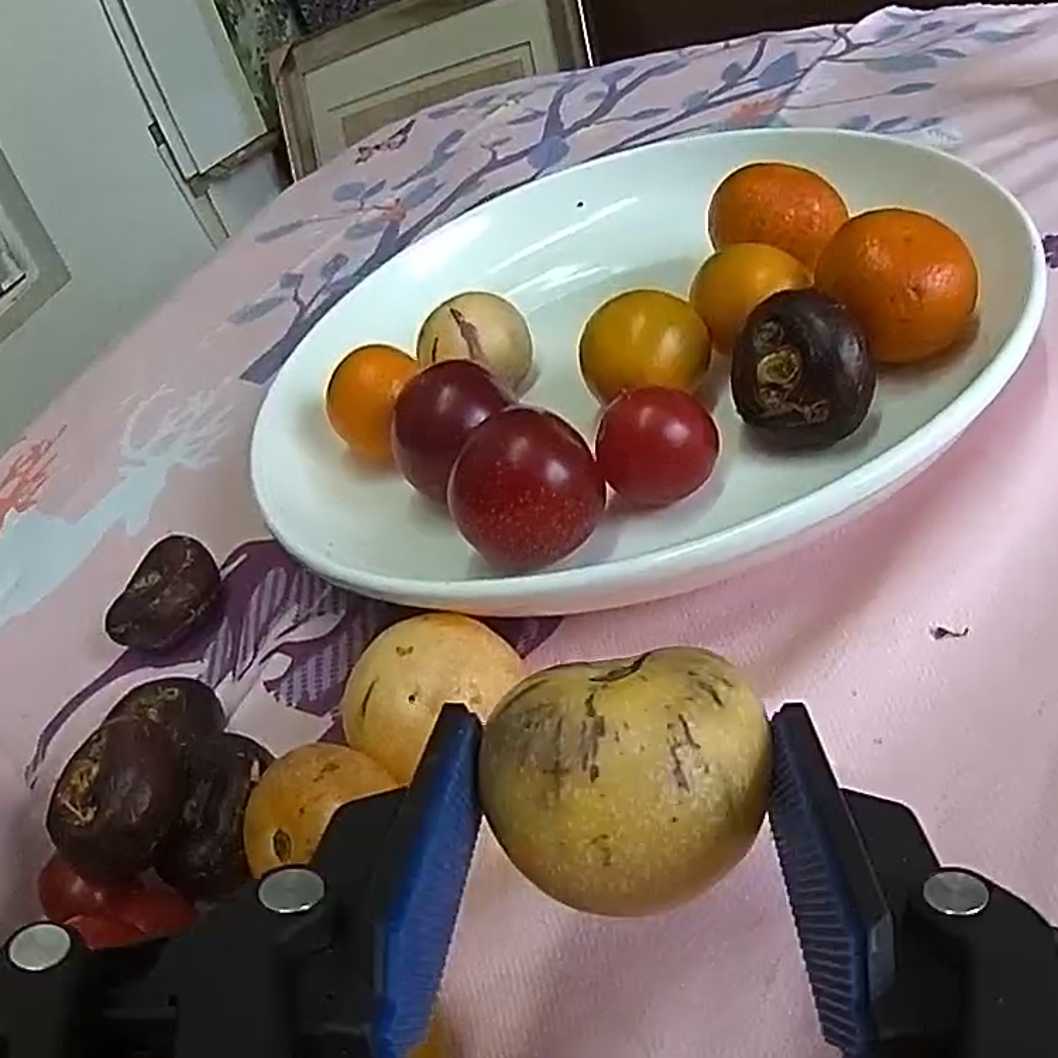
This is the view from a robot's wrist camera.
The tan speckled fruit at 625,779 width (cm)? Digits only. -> 3.8
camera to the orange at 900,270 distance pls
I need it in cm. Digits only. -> 21.7
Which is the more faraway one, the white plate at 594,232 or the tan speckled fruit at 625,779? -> white plate
